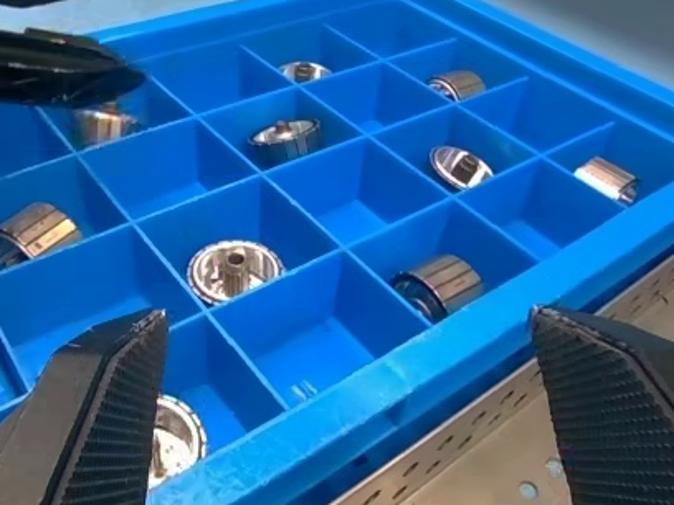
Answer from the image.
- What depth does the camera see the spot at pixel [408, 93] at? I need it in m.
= 0.359
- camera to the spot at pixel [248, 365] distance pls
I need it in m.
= 0.199
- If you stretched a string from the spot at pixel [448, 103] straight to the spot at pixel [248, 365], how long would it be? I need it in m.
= 0.199
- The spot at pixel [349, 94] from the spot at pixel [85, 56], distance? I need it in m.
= 0.147
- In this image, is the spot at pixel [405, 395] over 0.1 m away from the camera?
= Yes.
